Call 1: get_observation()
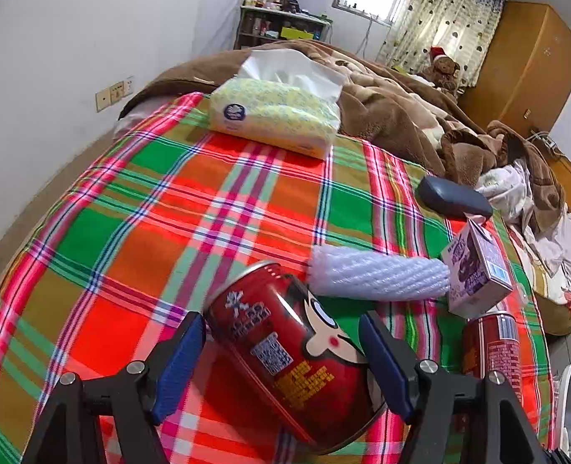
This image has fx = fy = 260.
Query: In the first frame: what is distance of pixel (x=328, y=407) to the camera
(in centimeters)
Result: It's roughly 8.0 cm from the lens.
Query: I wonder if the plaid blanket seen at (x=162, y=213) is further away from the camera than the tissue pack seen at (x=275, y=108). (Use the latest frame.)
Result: No.
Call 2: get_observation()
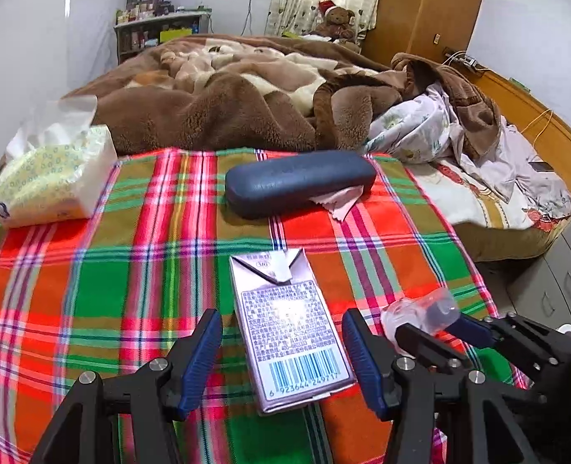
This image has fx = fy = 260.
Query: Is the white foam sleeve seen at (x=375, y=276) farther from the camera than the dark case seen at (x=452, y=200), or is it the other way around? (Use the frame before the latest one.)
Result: the dark case
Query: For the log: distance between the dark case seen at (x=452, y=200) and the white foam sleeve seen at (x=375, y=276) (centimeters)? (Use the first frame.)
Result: Close to 19.7 cm.
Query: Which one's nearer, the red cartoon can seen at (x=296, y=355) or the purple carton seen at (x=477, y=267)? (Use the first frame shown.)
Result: That's the red cartoon can.
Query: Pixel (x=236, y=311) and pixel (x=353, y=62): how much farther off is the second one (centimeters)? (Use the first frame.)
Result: It's 100.9 cm deeper.
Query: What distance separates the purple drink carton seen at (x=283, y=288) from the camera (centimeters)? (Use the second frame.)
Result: Maybe 10.6 cm.
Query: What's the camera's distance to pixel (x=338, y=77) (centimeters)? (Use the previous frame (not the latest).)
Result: Roughly 26.4 cm.
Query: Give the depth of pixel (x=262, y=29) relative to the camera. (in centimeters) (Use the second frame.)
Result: About 174.8 cm.
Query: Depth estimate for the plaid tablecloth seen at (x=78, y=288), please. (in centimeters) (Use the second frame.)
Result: Its depth is about 13.5 cm.
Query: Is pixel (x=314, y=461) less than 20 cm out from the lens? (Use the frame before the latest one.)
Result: Yes.
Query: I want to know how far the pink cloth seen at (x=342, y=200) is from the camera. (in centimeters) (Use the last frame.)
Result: Its depth is about 22.4 cm.
